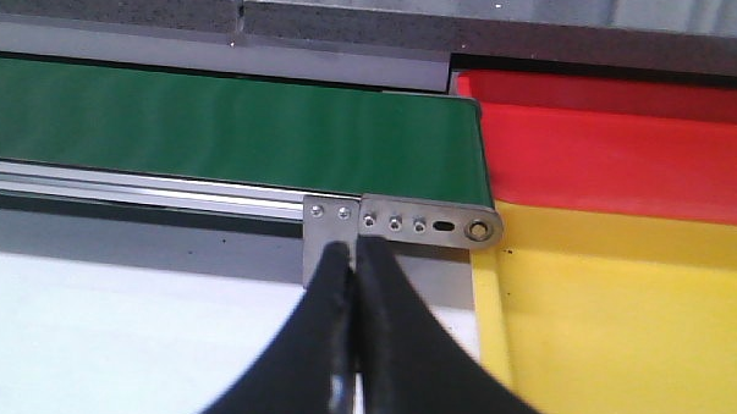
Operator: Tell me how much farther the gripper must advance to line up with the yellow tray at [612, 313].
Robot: about 0.201 m
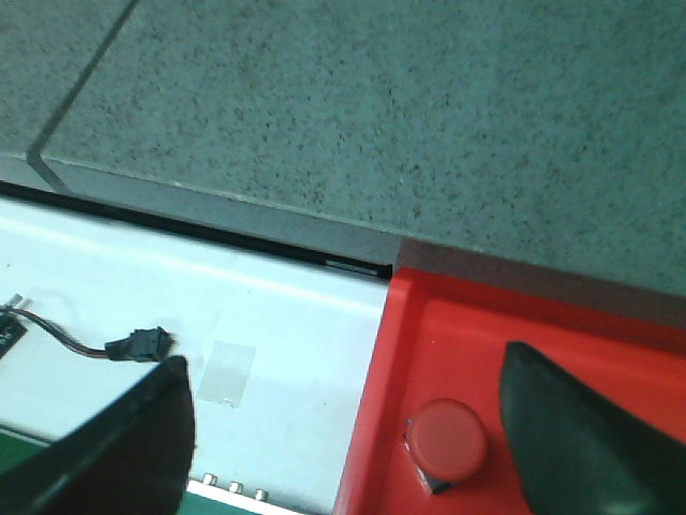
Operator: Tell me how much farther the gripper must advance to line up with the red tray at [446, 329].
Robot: about 0.217 m
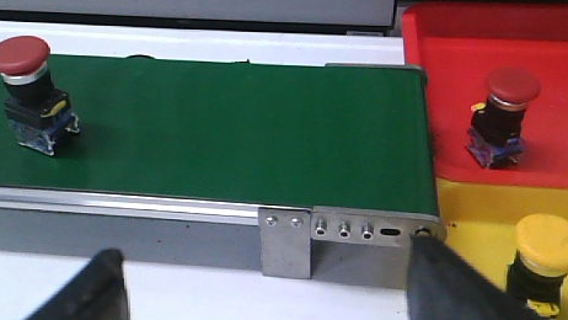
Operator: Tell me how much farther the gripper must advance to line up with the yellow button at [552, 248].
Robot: about 0.192 m
